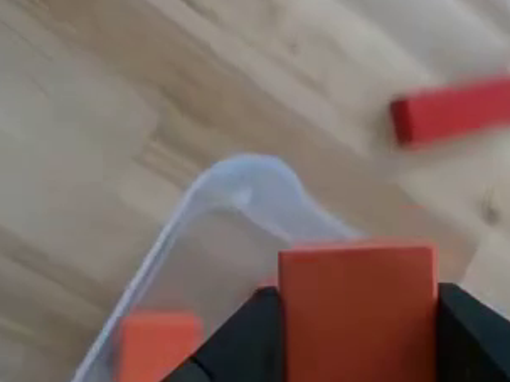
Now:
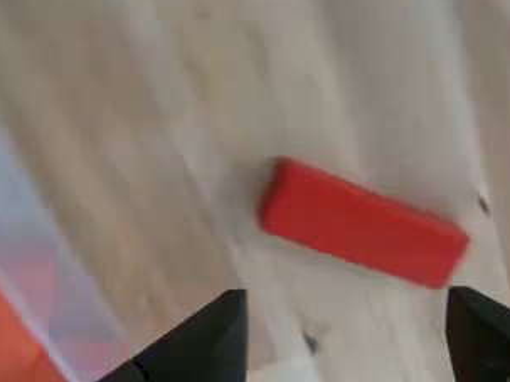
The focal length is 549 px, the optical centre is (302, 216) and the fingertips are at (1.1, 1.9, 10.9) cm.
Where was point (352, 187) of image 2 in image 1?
[446, 90]
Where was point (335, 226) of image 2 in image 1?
[454, 111]
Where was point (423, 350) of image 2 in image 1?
out of view
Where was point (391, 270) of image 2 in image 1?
[502, 118]
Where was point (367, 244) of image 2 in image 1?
[478, 111]
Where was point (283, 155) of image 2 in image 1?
[392, 99]
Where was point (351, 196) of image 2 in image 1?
[450, 95]
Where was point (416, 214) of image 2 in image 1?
[490, 80]
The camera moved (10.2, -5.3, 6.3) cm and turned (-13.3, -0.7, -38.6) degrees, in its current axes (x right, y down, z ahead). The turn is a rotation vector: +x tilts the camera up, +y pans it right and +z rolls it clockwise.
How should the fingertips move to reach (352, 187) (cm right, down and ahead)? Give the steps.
Match in image 1: (446, 90)
Lens distortion: small
With the camera's turn undone = (446, 90) rotated by (13.3, 0.7, 38.6) degrees = (555, 88)
Shift in x = 555 - 352 = 203 px
Pixels from centre = 555 - 302 = 253 px
Depth = (focal length * move right - pixels from centre * move ahead) / shift = (549 * 10.2 - 253 * 6.3) / 203 = (5599.8 - 1593.9) / 203 = 4005.9 / 203 = 19.7 cm
Right of the camera = (x - centre x) * depth / focal length = (352 - 302) * 19.7 / 549 = 1.8 cm
Down from the camera = (y - centre y) * depth / focal length = (187 - 216) * 19.7 / 549 = -1.0 cm
Offset = (right, down, depth) - fingertips = (1.8, -1.0, 19.7) - (1.1, 1.9, 10.9) = (0.7, -2.9, 8.8) cm
Between the fingers? no
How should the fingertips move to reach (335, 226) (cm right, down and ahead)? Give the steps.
Match in image 1: (454, 111)
Lens distortion: small
With the camera's turn undone = (454, 111) rotated by (13.3, 0.7, 38.6) degrees = (545, 111)
Shift in x = 545 - 335 = 210 px
Pixels from centre = 545 - 302 = 243 px
Depth = (focal length * move right - pixels from centre * move ahead) / shift = (549 * 10.2 - 243 * 6.3) / 210 = (5599.8 - 1530.9) / 210 = 4068.9 / 210 = 19.4 cm
Right of the camera = (x - centre x) * depth / focal length = (335 - 302) * 19.4 / 549 = 1.2 cm
Down from the camera = (y - centre y) * depth / focal length = (226 - 216) * 19.4 / 549 = 0.4 cm
Offset = (right, down, depth) - fingertips = (1.2, 0.4, 19.4) - (1.1, 1.9, 10.9) = (0.1, -1.5, 8.5) cm
Between the fingers? no
